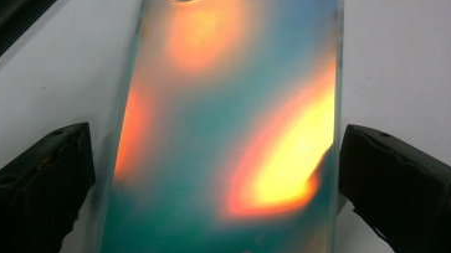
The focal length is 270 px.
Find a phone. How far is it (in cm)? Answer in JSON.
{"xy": [225, 132], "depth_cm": 8.9}
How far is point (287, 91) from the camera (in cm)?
9.9
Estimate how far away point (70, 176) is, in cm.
7.5
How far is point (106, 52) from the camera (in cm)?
10.4
